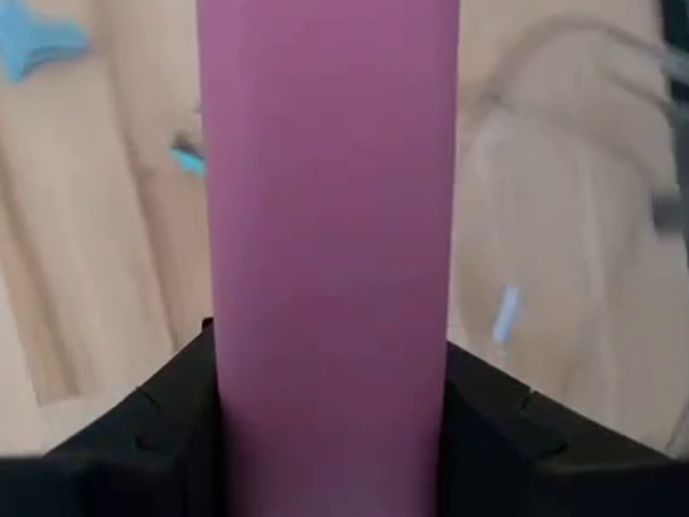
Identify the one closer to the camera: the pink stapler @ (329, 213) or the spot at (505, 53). the pink stapler @ (329, 213)
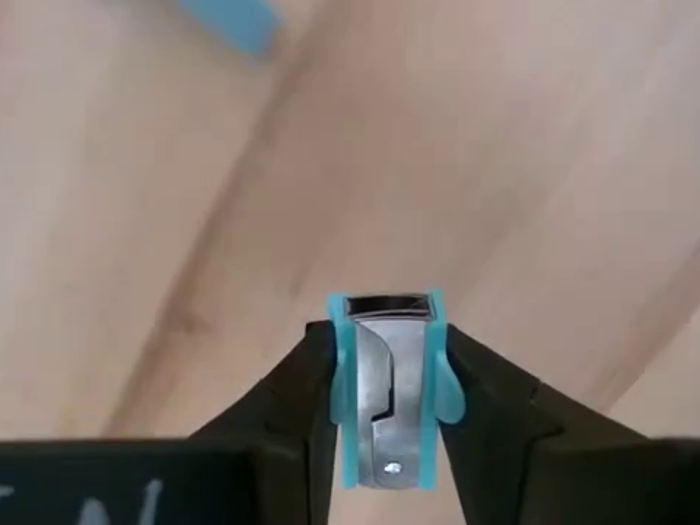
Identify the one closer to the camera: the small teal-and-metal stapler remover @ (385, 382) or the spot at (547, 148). the small teal-and-metal stapler remover @ (385, 382)
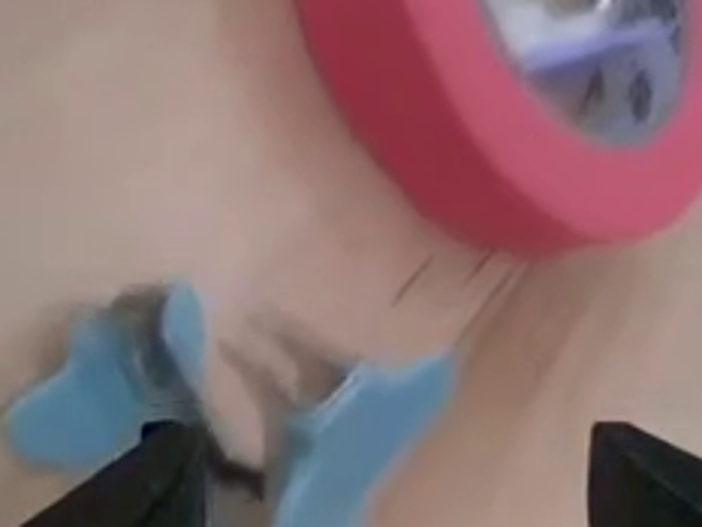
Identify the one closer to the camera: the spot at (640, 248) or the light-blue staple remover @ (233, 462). the light-blue staple remover @ (233, 462)
